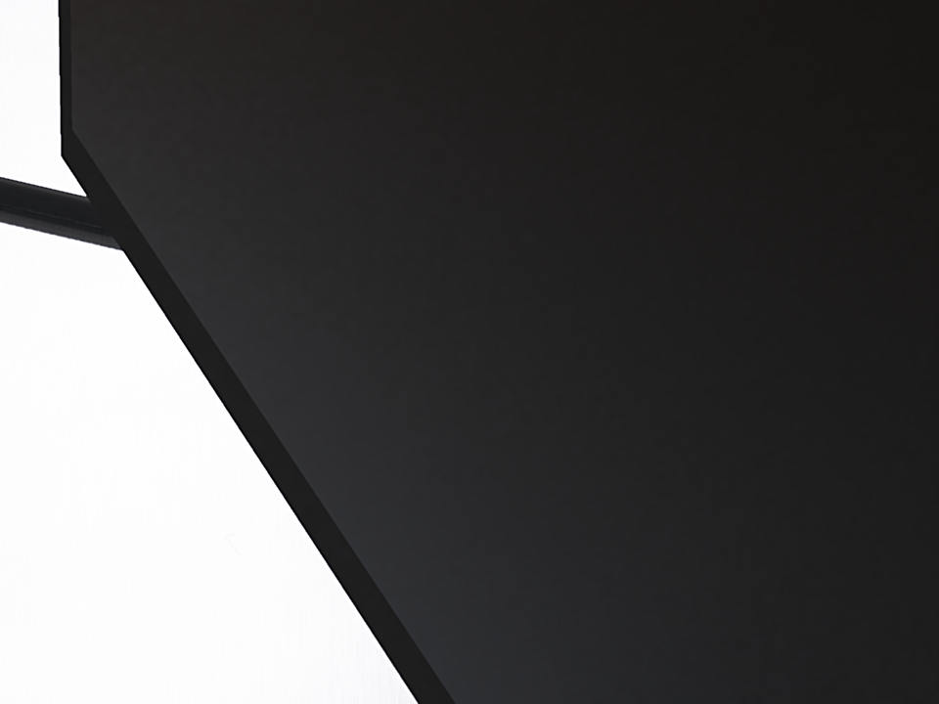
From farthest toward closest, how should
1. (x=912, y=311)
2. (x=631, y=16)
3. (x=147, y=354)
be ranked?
(x=147, y=354) > (x=631, y=16) > (x=912, y=311)

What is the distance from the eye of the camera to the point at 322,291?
46.5 cm

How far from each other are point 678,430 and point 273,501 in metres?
0.277

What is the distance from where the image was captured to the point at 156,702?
57.7 centimetres

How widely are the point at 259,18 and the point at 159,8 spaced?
49mm

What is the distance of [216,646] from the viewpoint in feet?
1.940

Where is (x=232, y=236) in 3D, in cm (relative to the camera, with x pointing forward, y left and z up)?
(49.9, 3.8, 1.9)

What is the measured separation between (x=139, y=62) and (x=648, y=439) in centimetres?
18.6

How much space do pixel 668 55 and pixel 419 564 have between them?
12.5cm

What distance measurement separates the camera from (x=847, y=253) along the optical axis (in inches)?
12.47

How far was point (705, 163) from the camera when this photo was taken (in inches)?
13.46

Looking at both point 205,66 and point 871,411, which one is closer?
point 871,411

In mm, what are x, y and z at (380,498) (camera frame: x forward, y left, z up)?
(458, 13, -22)

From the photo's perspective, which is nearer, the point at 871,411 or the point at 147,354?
the point at 871,411

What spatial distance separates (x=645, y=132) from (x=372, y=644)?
25.7 centimetres

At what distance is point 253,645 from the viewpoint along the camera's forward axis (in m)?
0.592

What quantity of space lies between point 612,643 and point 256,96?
0.409 feet

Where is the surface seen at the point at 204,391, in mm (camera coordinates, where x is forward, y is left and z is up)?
(661, 56, -8)

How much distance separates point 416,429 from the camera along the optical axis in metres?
0.440

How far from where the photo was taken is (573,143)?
0.373 m

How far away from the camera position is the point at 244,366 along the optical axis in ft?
1.661

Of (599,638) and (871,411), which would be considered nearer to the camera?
(871,411)

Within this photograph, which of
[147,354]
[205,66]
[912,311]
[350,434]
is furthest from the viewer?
[147,354]
